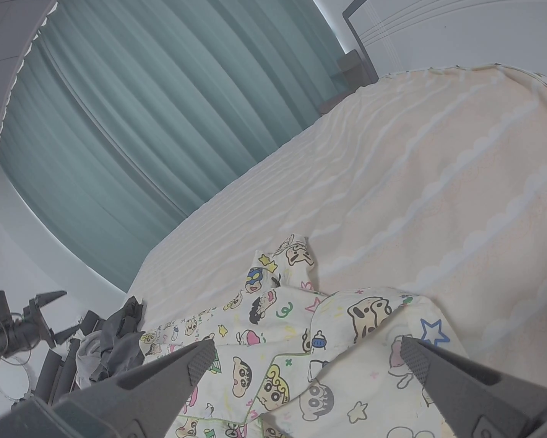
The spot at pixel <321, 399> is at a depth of 13.0 cm.
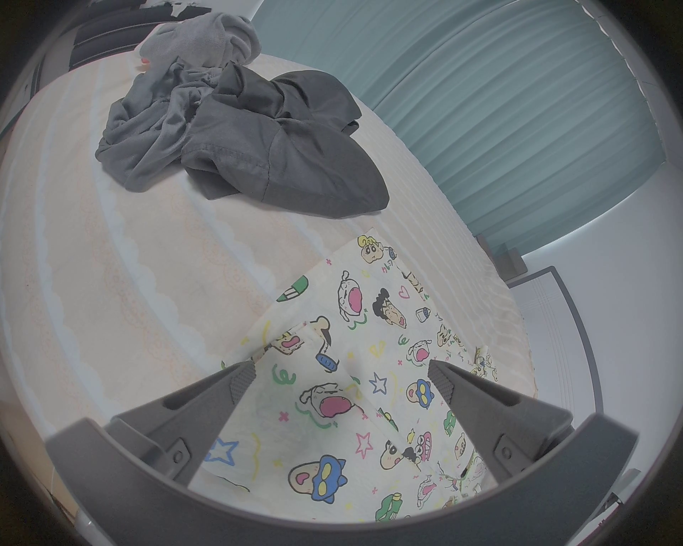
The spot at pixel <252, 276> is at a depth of 15.0 cm.
